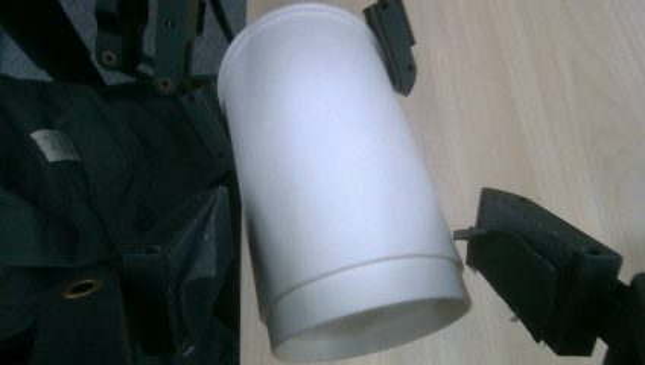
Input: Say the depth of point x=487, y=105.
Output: 23.0 cm
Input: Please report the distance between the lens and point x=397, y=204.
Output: 7.7 cm
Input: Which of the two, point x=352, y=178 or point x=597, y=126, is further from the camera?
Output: point x=597, y=126
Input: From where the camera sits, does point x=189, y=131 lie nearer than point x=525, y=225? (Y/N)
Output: N
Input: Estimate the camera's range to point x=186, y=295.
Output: 6.7 cm
